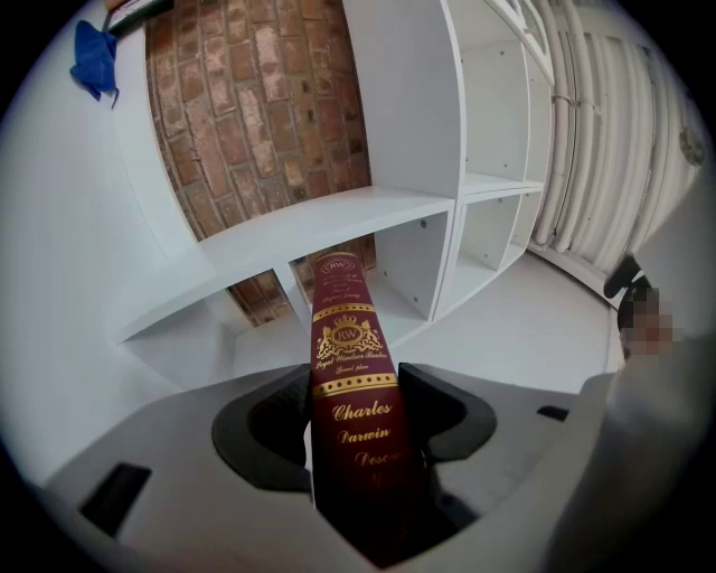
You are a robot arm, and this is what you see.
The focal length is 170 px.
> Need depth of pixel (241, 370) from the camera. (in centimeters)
Somewhere near 32.3 cm.
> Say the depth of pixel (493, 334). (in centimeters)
Around 63.8 cm.
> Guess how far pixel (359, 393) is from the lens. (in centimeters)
That's 6.8 cm.
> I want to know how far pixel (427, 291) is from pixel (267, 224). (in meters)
approx 0.316 m
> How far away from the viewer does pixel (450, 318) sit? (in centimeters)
Maybe 75.0 cm.
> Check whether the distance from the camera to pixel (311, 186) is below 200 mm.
no
